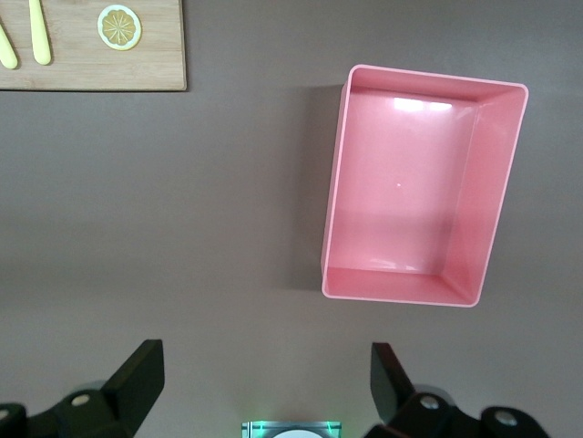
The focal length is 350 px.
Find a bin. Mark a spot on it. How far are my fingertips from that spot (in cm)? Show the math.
Where the fingertips would meet: at (270, 349), depth ≈ 16.4 cm
Bin: at (333, 202), depth ≈ 50.6 cm
Ahead = object depth - fingertip depth = 50.6 - 16.4 = 34.2 cm
Right of the fingertips ≈ 6.8 cm
Down from the fingertips ≈ -8.6 cm
Straight-line distance = √(ahead² + right² + down²) = √(34.2² + 6.8² + (-8.6)²) = 35.9 cm
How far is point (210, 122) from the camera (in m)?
0.545
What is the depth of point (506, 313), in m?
0.645
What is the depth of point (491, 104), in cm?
52.2
